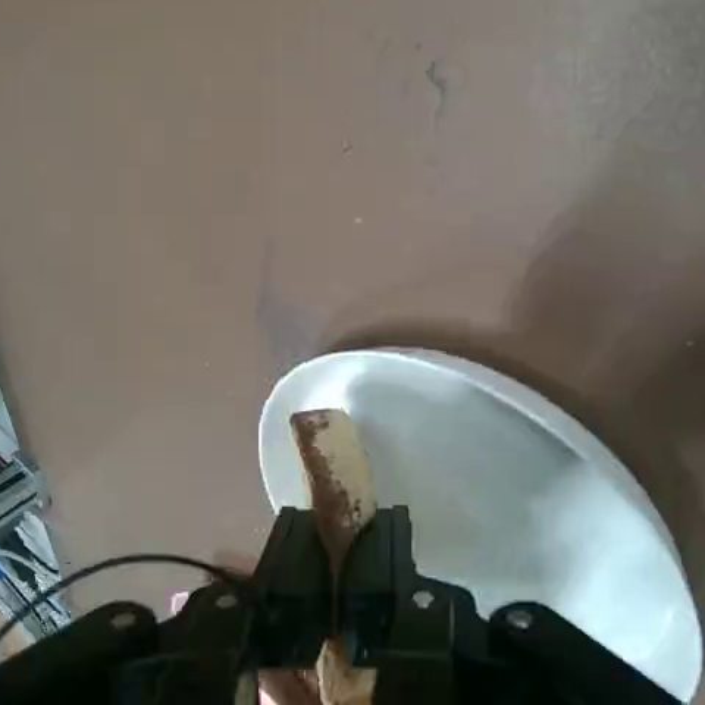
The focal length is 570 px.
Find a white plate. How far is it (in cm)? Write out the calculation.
Position in the image: (528, 513)
Endpoints: (276, 385), (689, 594)
Apparent size = sqrt((689 - 276)**2 + (594 - 385)**2) = 463 px
True size ~ 15.6 cm
Depth = focal length * true size / apparent size = 570 * 15.6 / 463 = 19.2 cm
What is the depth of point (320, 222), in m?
0.196
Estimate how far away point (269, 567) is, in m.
0.118
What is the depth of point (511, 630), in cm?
9.5
